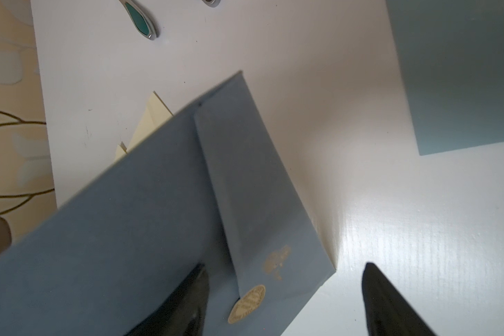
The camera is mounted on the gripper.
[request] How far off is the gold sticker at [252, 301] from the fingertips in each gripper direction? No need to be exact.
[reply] Left 2 cm, down 4 cm and forward 2 cm
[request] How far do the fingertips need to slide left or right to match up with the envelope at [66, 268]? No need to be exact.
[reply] Left 6 cm
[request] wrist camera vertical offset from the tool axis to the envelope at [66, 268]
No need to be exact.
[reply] Up 3 cm
